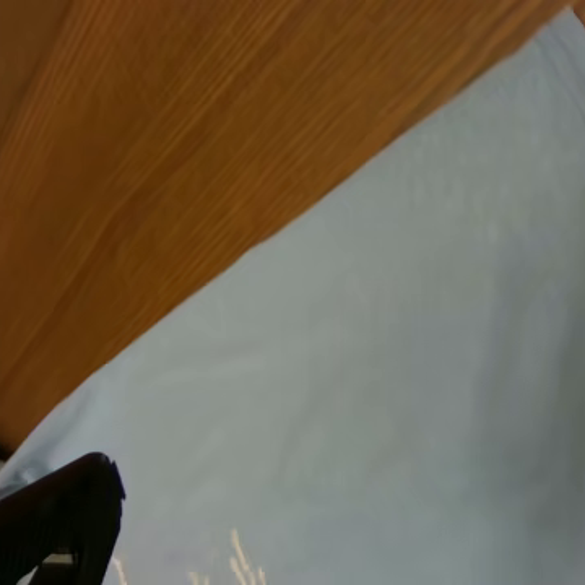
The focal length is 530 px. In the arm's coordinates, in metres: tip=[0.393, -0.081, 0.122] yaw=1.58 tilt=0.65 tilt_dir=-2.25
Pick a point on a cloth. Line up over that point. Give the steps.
Cloth: pixel (363, 421)
Going straight down, the gripper lands at: (532, 371)
Gap right in the picture ≈ -0.078 m
Gap up in the picture ≈ -0.032 m
Picture right, in the arm's axes = (cos(yaw), sin(yaw)) = (cos(1.58), sin(1.58)) = (-0.009, 1.000)
Picture up, in the arm's axes = (-sin(yaw), cos(yaw)) = (-1.000, -0.009)
Move = gap right · picture right + gap up · picture up = -0.078 · (-0.009, 1.000) + (-0.032) · (-1.000, -0.009) = (0.033, -0.078) m
New position = tip + move = (0.393, -0.081) + (0.033, -0.078) = (0.426, -0.159) m
Distance to move = √(0.033² + (-0.078)²) = 0.085 m
Already lined up (within 0.02 m)? 0.085 ≥ 0.02, so no
